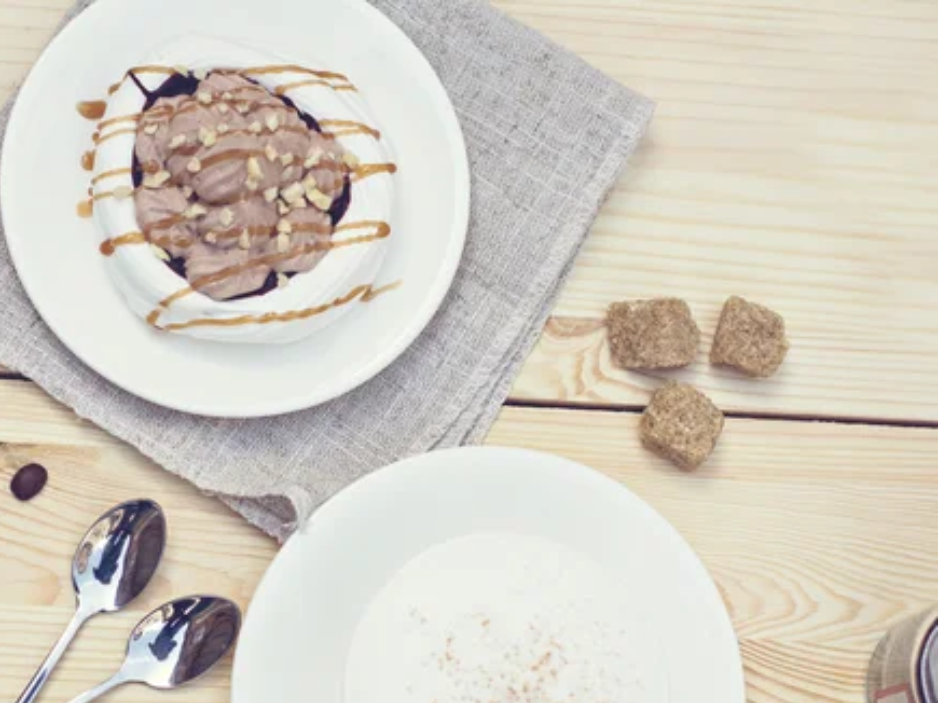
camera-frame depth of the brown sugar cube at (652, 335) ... 0.588 m.
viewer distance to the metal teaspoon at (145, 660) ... 0.581 m.
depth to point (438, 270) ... 0.582 m.
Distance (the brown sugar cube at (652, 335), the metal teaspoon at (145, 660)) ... 0.186 m.
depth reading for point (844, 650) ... 0.593 m.
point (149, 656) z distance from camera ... 0.581 m.
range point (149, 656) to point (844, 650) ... 0.217 m.
